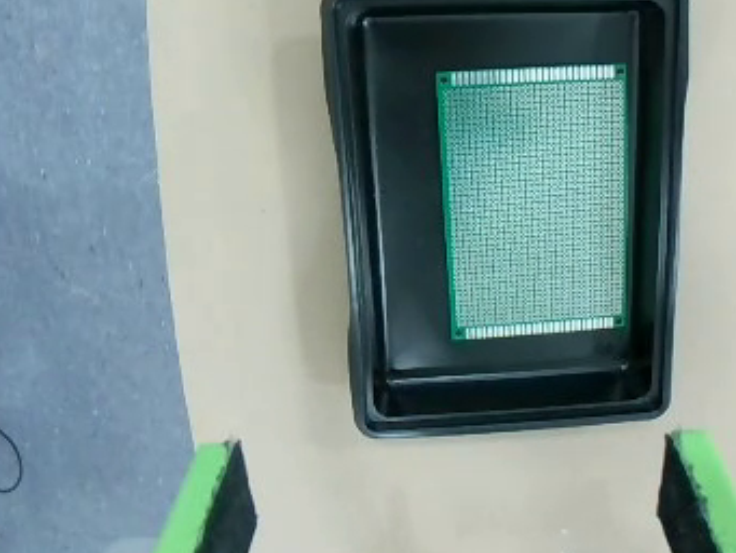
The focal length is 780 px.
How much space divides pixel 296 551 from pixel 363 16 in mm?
272

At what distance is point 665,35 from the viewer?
0.270 meters

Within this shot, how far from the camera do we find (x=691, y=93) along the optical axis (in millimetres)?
305

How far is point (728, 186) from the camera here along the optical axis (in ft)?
1.046

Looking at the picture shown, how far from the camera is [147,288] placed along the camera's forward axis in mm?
1299

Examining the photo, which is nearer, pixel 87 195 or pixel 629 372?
pixel 629 372

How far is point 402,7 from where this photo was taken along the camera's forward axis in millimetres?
278

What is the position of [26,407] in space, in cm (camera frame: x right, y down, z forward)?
(-66.2, 25.9, 140.4)

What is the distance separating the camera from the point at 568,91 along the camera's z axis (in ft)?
0.997

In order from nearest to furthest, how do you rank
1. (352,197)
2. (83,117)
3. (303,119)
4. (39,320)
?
1. (352,197)
2. (303,119)
3. (83,117)
4. (39,320)

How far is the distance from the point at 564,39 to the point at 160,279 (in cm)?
109.0

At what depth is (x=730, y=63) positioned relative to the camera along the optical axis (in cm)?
29.9

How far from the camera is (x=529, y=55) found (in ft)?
0.981

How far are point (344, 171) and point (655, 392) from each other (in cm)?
16.4

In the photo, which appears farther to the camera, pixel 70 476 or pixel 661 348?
pixel 70 476

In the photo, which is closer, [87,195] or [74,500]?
[87,195]

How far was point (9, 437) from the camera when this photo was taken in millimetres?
1432

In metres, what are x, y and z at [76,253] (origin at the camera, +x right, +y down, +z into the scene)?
(-0.502, -0.032, 1.282)

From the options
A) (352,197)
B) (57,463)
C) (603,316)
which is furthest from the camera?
(57,463)

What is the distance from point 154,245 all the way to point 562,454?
1.016 metres

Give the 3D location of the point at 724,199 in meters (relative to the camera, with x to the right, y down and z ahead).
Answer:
(0.158, -0.033, 0.321)

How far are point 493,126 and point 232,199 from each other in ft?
0.376

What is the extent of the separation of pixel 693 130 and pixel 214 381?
0.804ft
